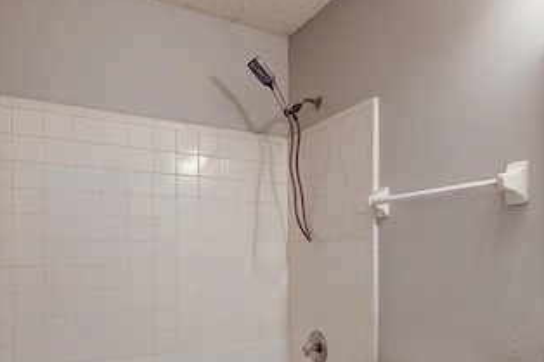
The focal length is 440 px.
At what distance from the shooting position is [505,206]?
126 centimetres

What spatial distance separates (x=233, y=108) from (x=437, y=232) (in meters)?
1.35

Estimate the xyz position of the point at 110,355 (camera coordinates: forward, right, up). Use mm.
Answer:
(2009, -728, -810)

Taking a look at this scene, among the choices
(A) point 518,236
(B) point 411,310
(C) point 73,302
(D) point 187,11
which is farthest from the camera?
(D) point 187,11

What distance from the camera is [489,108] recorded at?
4.47 feet

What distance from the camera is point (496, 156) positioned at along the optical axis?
4.32 feet

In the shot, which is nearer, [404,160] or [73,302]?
[404,160]

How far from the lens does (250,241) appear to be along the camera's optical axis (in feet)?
7.81

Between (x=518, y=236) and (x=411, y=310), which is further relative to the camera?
(x=411, y=310)

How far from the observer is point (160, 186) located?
2.22 metres

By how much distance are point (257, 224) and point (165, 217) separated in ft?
1.58

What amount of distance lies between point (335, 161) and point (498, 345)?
112 centimetres

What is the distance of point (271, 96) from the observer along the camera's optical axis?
8.34 ft

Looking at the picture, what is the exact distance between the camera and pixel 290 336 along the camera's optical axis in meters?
2.36

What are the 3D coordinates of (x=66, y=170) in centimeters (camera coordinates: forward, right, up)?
(208, -88, 2)

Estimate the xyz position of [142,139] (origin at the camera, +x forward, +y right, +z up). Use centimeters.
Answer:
(222, -59, 17)

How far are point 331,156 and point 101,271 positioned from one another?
3.87 feet

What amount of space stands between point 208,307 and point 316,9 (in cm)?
159

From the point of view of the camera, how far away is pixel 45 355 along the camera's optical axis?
1.91 m

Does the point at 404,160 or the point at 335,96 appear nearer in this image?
the point at 404,160

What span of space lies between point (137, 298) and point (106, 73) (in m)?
1.04

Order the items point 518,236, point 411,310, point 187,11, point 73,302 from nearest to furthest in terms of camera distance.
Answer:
point 518,236, point 411,310, point 73,302, point 187,11

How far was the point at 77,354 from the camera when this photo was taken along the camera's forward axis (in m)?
1.96
